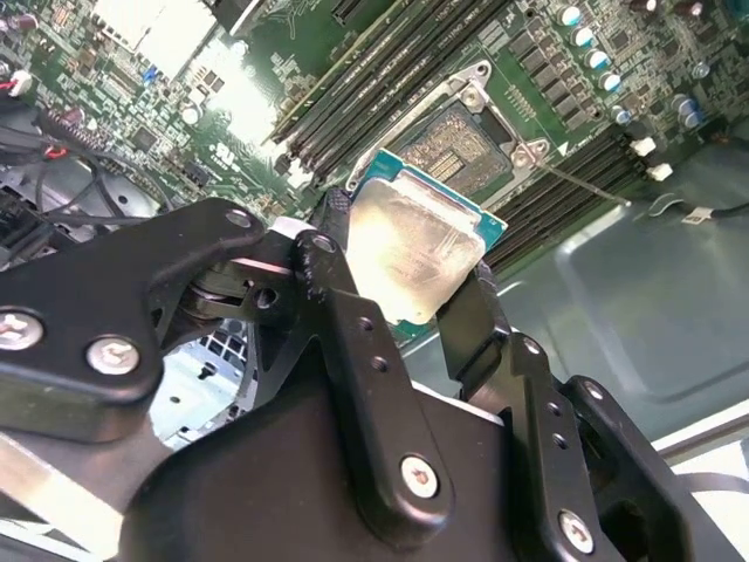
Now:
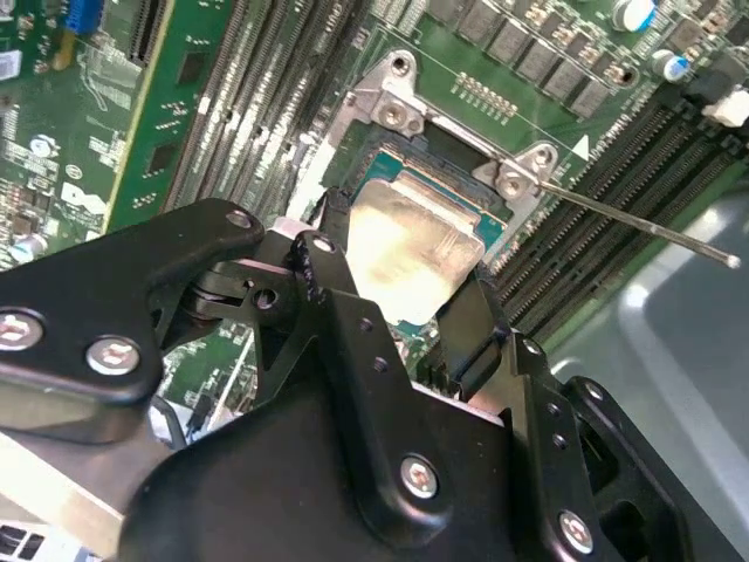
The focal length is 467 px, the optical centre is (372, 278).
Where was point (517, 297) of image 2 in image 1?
hidden
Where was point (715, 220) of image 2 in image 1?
[619, 211]
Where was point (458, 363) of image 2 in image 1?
on the gripper
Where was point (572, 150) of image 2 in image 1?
[558, 148]
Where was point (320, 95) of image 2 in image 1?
[432, 73]
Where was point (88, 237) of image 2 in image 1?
[236, 118]
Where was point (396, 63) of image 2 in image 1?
[479, 68]
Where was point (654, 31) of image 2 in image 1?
[617, 94]
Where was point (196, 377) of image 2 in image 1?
hidden
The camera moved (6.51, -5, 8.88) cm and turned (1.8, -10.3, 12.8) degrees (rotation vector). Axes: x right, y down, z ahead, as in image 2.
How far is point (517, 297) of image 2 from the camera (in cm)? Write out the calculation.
Match in image 1: hidden, so can't triangulate
Depth by eye ≈ 18.6 cm
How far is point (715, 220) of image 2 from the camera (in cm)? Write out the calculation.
Match in image 1: (619, 211)
Lens distortion: small
With the camera's turn undone = (619, 211) rotated by (-1.8, 10.3, -12.8) degrees = (713, 150)
Parallax in y = 150 - 220 = -70 px
Pixels from centre = 150 - 278 = -128 px
Depth = (focal length * move down - pixels from centre * move ahead) / parallax = (467 * (-5) - (-128) * 8.88) / (-70) = (-2335 - (-1136.64)) / (-70) = -1198.36 / (-70) = 17.1 cm
